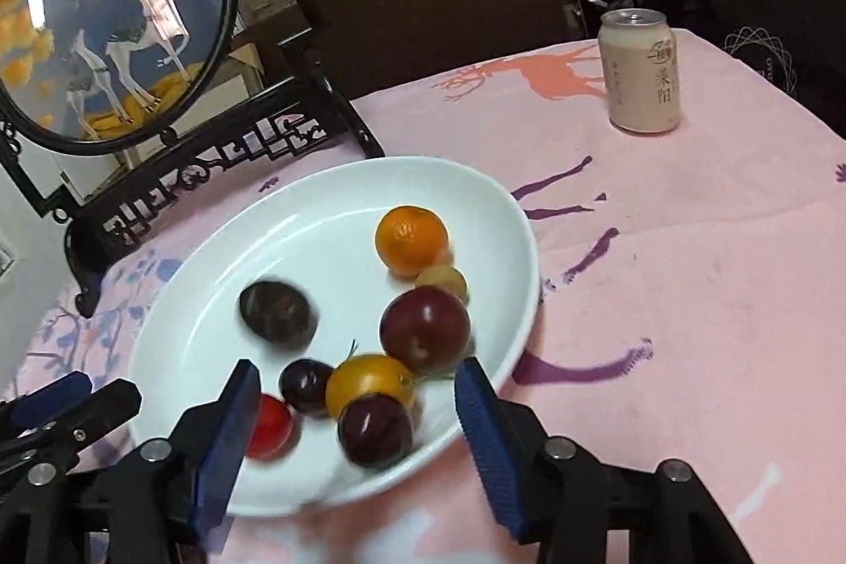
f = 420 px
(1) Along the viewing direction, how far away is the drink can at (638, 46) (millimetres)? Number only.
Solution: 219
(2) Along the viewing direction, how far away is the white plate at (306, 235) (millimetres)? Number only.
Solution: 318
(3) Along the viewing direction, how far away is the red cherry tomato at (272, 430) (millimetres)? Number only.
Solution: 179
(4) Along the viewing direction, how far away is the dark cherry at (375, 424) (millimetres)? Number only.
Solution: 137
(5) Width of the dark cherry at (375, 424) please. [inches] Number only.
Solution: 1.0
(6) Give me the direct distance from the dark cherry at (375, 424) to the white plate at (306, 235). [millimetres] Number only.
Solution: 201
